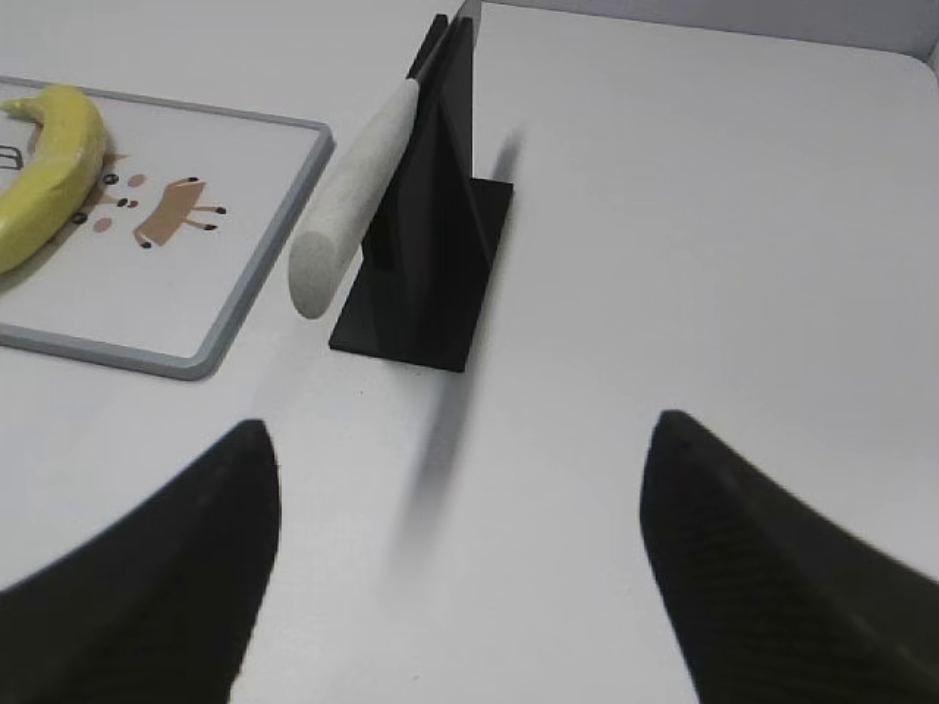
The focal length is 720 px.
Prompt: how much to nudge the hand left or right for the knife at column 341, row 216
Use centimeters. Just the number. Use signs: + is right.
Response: -4.1

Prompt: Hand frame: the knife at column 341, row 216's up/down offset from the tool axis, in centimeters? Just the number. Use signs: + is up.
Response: 0.2

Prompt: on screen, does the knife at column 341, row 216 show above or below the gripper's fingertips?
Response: above

